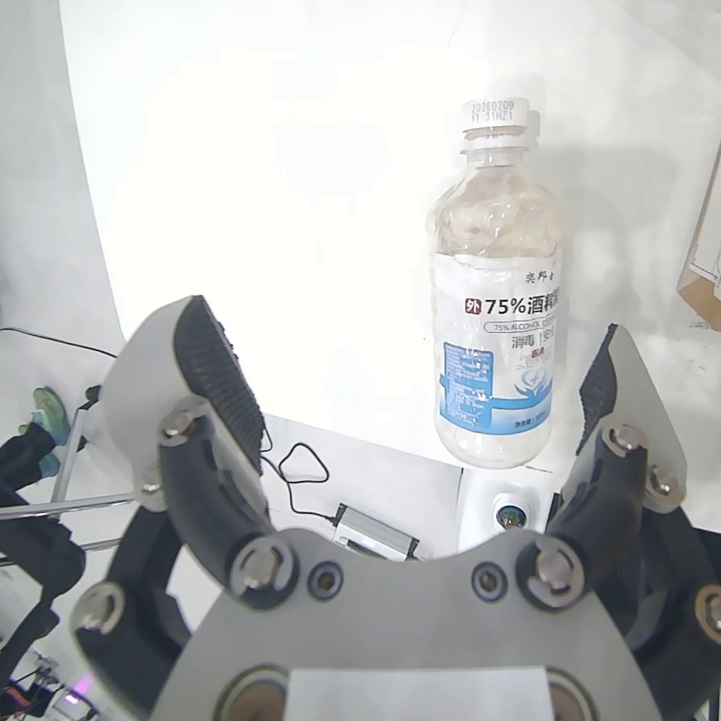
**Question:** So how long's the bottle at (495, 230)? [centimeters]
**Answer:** 17.2 cm

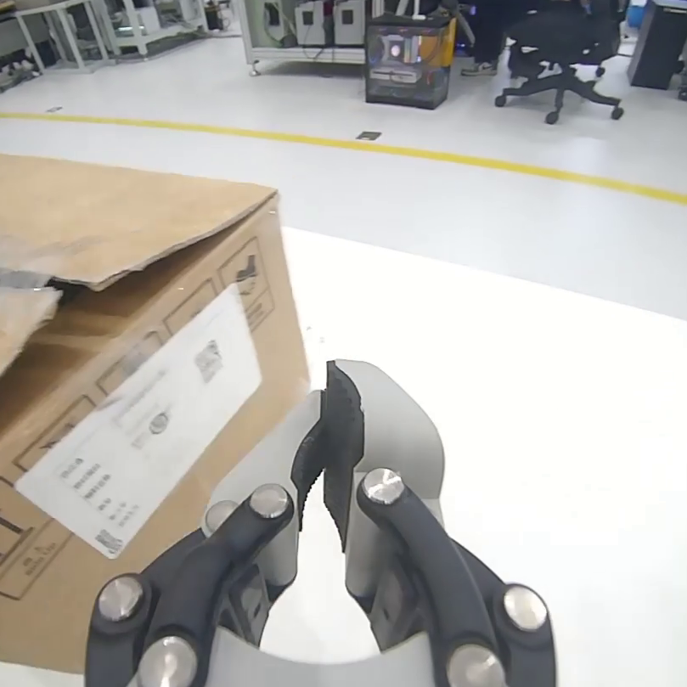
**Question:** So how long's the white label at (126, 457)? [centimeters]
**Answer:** 12.9 cm

